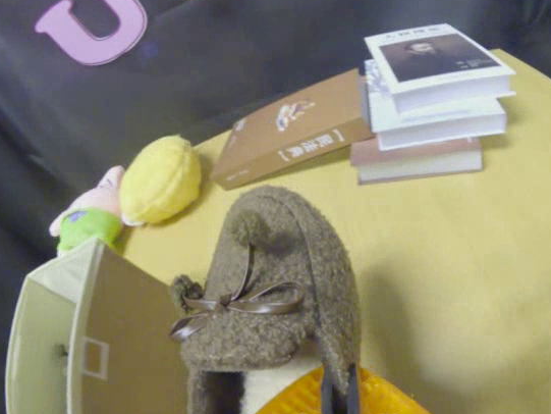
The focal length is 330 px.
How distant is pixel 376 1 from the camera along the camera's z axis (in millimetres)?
582

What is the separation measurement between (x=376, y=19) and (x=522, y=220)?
608 mm

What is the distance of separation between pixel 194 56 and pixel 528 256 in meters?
0.814

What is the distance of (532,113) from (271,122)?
41.7 centimetres

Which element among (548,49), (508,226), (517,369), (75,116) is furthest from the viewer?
(75,116)

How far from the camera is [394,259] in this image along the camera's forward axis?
34.1cm

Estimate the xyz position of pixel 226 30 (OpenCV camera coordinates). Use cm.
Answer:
(-13.7, -47.1, 67.4)

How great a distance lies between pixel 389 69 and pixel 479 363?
0.432 metres

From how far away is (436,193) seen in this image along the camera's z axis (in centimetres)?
36.7

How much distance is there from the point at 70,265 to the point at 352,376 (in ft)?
1.254

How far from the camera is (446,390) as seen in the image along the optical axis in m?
0.232

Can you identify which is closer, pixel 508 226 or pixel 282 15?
pixel 508 226

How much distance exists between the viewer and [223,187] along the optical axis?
554 millimetres

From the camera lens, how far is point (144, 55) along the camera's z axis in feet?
2.364

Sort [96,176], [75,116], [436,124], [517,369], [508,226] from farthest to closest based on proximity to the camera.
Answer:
[96,176] > [75,116] > [436,124] > [508,226] > [517,369]

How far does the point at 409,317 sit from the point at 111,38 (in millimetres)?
924

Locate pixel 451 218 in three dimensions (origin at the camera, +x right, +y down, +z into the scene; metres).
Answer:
(0.195, 0.012, 0.336)

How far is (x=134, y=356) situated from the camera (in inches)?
11.34

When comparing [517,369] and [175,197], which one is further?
[175,197]

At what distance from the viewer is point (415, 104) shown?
369 millimetres

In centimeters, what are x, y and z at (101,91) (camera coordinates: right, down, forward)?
(-49.6, -37.1, 78.4)

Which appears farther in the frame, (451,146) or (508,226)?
(451,146)

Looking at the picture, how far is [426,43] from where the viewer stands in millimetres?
440
